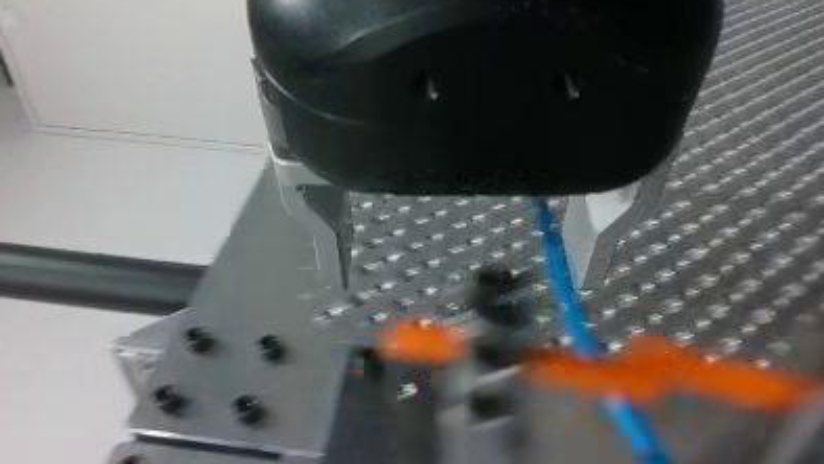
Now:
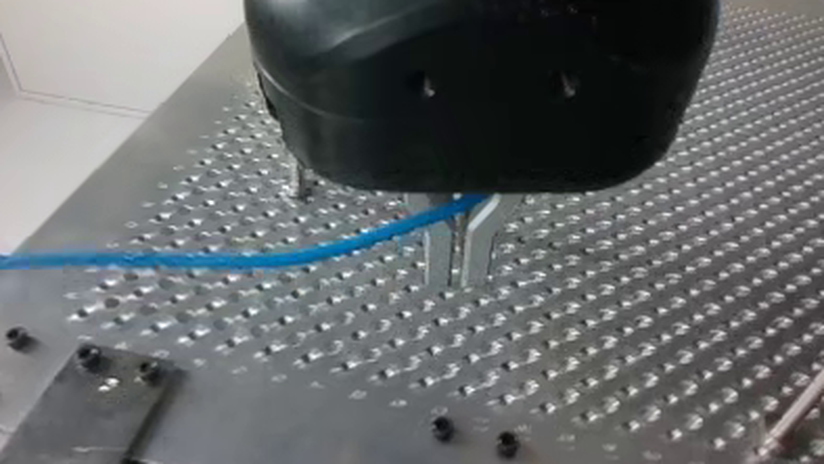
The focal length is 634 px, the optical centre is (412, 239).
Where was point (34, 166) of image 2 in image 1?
[63, 200]
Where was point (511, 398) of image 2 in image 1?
out of view
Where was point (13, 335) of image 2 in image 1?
[254, 346]
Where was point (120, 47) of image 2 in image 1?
[144, 72]
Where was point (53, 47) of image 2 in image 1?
[73, 77]
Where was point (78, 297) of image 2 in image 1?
[308, 298]
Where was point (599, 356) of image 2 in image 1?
out of view
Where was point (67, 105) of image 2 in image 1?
[89, 137]
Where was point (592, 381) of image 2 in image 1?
out of view
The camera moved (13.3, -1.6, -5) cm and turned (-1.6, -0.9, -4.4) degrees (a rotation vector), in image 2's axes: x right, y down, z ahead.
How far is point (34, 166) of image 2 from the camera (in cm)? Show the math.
Same point in image 1: (63, 200)
Lens distortion: small
Corrected for the turn = (63, 200) rotated by (1.6, 0.9, 4.4) degrees = (80, 156)
Parallax in x = 80 − 34 = 46 px
Pixels from centre = 80 − 412 = -332 px
Depth = (focal length × move right − pixels from centre × move ahead) ÷ parallax = (634 × 13.3 − (-332) × (-5)) ÷ 46 = (8432.2 − 1660) ÷ 46 = 6772.2 ÷ 46 = 147.2 cm
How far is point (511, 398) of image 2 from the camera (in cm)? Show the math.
Same point in image 1: out of view, so can't triangulate
Estimated depth ≈ 31.4 cm
